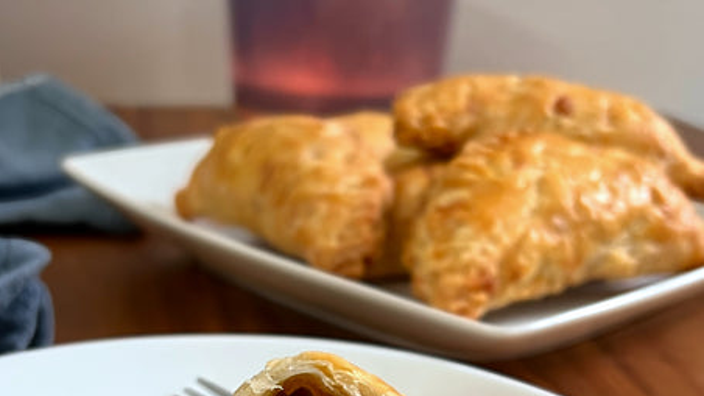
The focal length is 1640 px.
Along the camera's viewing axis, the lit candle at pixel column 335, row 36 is 0.66 m out.
